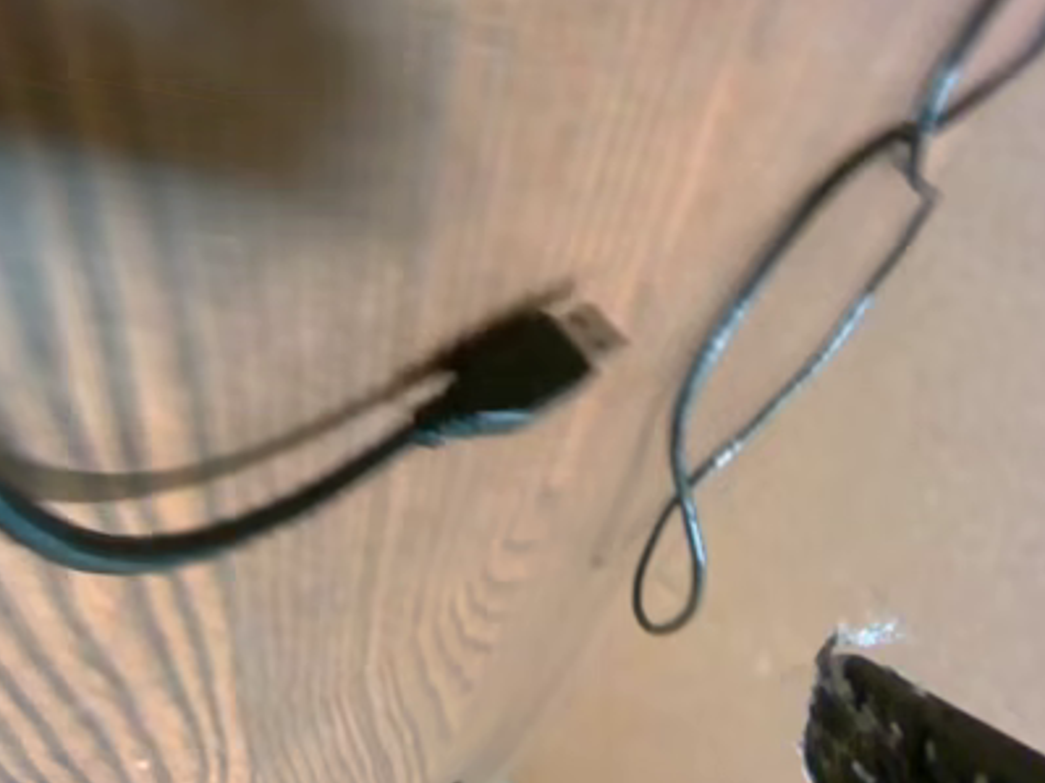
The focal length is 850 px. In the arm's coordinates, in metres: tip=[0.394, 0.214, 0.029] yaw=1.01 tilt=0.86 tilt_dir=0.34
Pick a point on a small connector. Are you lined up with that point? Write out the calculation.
Small connector: pixel (522, 360)
Where the gripper would land if lowered vertically: (187, 446)
Error right in the picture ≈ 0.060 m
Error up in the picture ≈ -0.026 m (measured parallel to the ground, though from here the point appears above the landing spot)
Picture right, in the arm's axes = (cos(yaw), sin(yaw)) = (cos(1.01), sin(1.01)) = (0.532, 0.847)
Picture up, in the arm's axes = (-sin(yaw), cos(yaw)) = (-0.847, 0.532)
Move = error right × picture right + error up × picture up = 0.060 × (0.532, 0.847) + (-0.026) × (-0.847, 0.532) = (0.054, 0.037) m
Goal = tip + move = (0.394, 0.214) + (0.054, 0.037) = (0.448, 0.251) m
Length of the move = √(0.054² + 0.037²) = 0.065 m
Lined up (within 0.02 m)? 0.065 ≥ 0.02, so no
